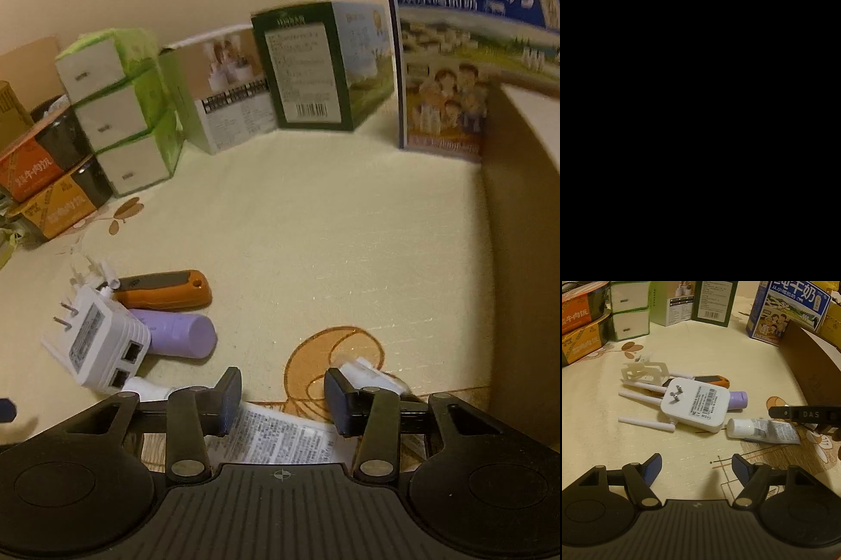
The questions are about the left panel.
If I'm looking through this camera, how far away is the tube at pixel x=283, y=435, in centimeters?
It's about 15.7 centimeters away.

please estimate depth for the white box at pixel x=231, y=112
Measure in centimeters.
It's about 43.7 centimeters away.

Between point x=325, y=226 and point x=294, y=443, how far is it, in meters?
~0.189 meters

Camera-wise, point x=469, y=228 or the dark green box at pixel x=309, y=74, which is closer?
Point x=469, y=228, I think.

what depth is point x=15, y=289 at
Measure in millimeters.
356 millimeters, roughly.

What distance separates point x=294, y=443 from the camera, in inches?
About 6.1 inches.

